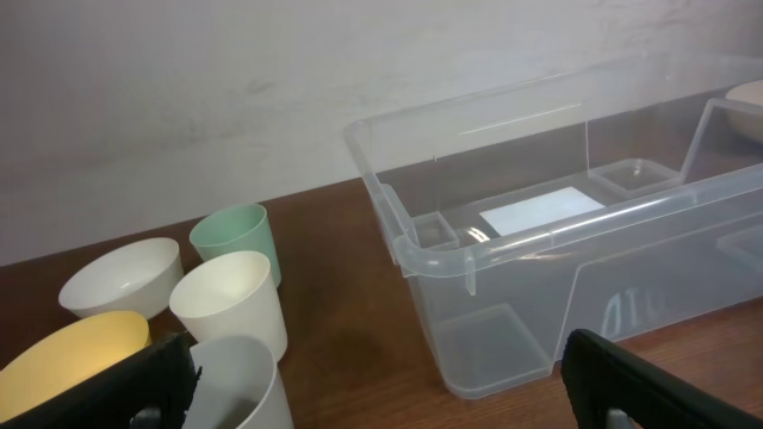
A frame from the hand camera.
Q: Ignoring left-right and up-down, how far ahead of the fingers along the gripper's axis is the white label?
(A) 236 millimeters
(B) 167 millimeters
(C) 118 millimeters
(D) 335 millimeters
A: (D) 335 millimeters
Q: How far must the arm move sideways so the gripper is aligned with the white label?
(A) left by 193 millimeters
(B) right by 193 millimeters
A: (B) right by 193 millimeters
